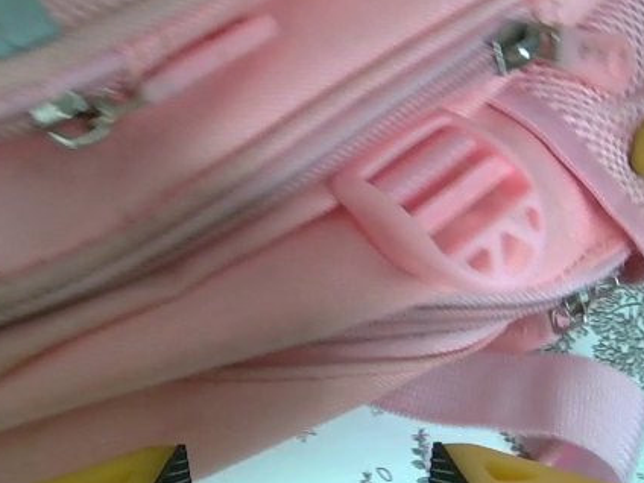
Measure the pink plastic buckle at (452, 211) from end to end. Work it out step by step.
Physical span ~ 4.0 cm
Edges: (394, 140), (513, 286)
Span in the image = sqrt((513 - 394)**2 + (286 - 140)**2) = 188 px
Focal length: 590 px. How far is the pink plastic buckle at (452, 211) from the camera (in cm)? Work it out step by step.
Distance from the camera = focal length * physical span / span in the image = 590 * 4.0 / 188 = 12.6 cm
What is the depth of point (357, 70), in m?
0.109
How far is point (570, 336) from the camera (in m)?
0.189
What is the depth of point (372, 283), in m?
0.114
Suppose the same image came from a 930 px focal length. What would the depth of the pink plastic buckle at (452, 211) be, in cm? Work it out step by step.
Distance from the camera = focal length * physical span / span in the image = 930 * 4.0 / 188 = 19.8 cm
